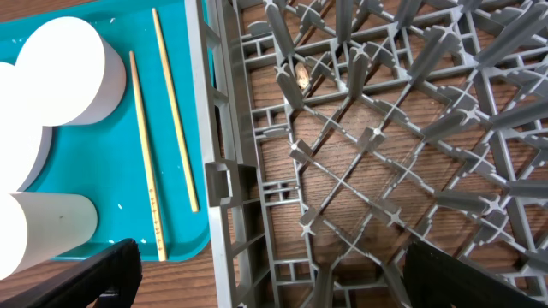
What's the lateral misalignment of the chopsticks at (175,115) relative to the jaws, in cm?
10.6 centimeters left or so.
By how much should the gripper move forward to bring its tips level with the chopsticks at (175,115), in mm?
Something like 220 millimeters.
